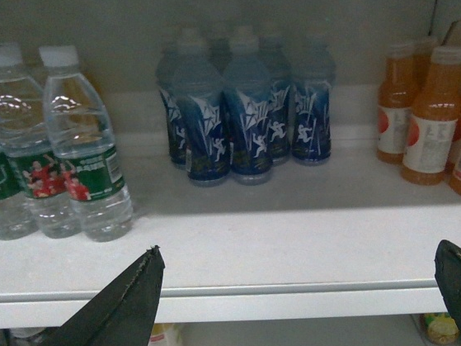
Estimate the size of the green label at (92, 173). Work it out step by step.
Actual span ≈ 5.0 cm
Opposite edges: (88, 156), (98, 199)
Span in the image = √((98 - 88)² + (199 - 156)²) = 44 px
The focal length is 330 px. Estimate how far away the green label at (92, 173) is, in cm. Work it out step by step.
Distance = focal length × actual span / span in the image = 330 × 5.0 / 44 = 37.5 cm
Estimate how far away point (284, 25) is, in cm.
53.3
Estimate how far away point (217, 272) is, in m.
0.36
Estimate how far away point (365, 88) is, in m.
0.59
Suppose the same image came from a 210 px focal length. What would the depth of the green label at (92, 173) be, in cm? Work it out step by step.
Distance = focal length × actual span / span in the image = 210 × 5.0 / 44 = 23.9 cm
